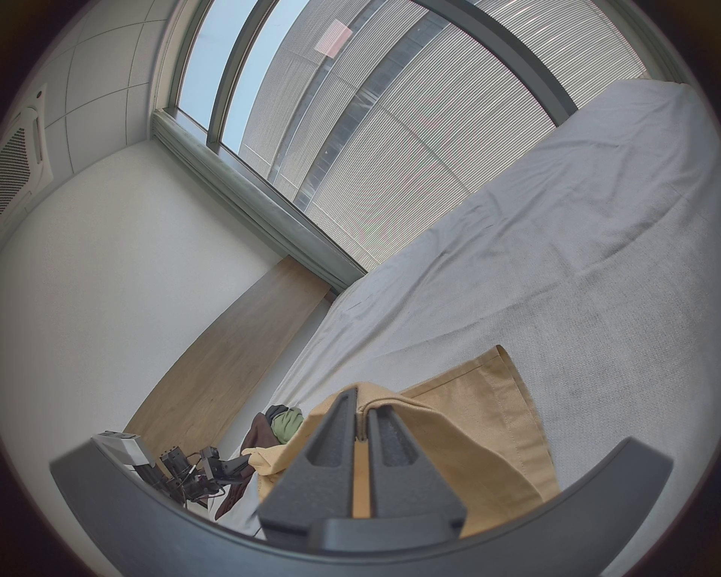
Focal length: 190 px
Input: Quick one: depth of point (503, 363)?
Output: 163 mm
Input: Looking at this photo, what's the depth of point (324, 235)?
Output: 1268 mm
Input: Out of point (436, 287) and point (310, 267), which one is the farther away?
Output: point (310, 267)
Input: How far from the camera would you say point (334, 179) is?
Output: 1035 mm
Input: what is distance of point (241, 233) to the camera
Output: 1258 mm
Input: how far is point (241, 233) from point (436, 287) in real life
Output: 1393 mm
Input: Give an estimate of the distance between point (503, 363) and point (310, 267).
Output: 1262 mm
